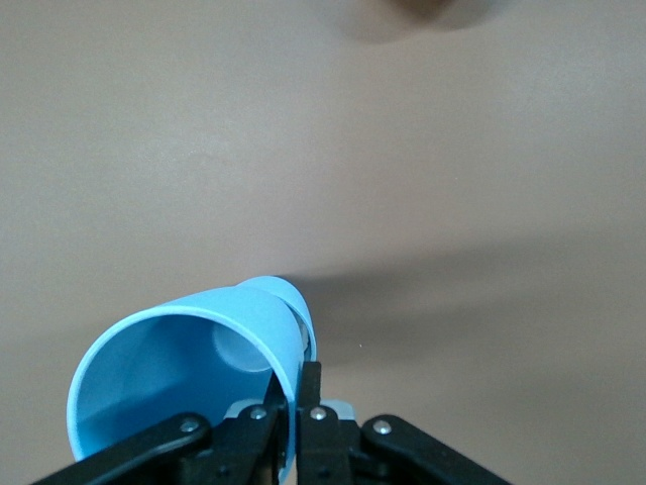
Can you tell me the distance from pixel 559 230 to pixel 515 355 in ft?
0.39

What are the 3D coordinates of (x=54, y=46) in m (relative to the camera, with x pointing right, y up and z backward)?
(-0.219, 0.158, -0.311)

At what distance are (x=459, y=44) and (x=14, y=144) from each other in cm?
37.8

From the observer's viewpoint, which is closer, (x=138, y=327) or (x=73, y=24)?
(x=138, y=327)

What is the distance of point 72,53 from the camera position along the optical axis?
31.2 centimetres

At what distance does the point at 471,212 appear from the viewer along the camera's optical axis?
0.34 m

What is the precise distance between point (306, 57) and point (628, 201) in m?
0.31

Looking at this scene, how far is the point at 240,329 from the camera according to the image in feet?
0.41

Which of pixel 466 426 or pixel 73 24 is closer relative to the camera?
pixel 73 24

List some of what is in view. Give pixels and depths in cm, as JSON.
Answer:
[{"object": "blue cup", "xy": [181, 373], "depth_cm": 18.1}]

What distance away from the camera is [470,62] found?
0.33 m

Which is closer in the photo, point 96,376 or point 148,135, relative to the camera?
point 96,376

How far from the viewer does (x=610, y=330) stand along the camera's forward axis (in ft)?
1.17

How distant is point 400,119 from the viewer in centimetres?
32.9

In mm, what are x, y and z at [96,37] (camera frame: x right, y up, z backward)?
(-185, 166, -312)

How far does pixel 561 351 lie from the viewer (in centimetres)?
35.8

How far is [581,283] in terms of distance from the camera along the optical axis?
1.153 ft

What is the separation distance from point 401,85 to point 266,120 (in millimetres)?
116
